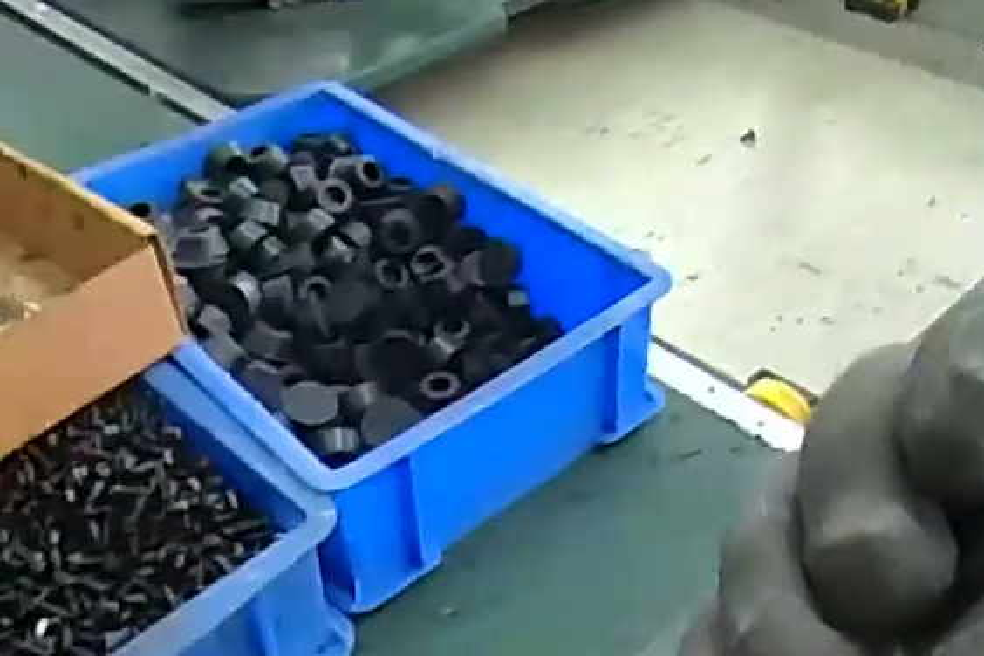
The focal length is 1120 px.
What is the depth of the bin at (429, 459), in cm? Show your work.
Opposite edges: (148, 145), (430, 572)
Physical span ≈ 27.0 cm
Apparent span = √((430 − 148)² + (572 − 145)²) = 512 px
Distance from the camera = focal length × physical span / apparent span = 1120 × 27.0 / 512 = 59.1 cm
